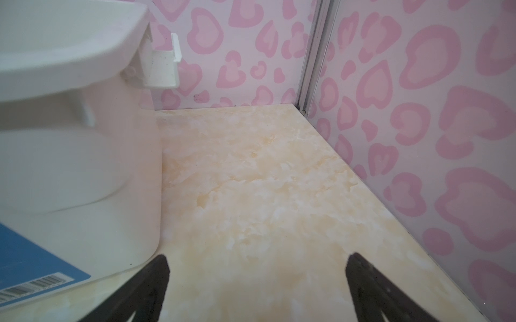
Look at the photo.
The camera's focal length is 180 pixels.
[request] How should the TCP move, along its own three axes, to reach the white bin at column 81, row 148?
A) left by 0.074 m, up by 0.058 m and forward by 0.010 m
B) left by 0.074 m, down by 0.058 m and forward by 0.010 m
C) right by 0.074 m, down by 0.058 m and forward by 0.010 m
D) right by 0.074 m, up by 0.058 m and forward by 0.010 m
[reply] A) left by 0.074 m, up by 0.058 m and forward by 0.010 m
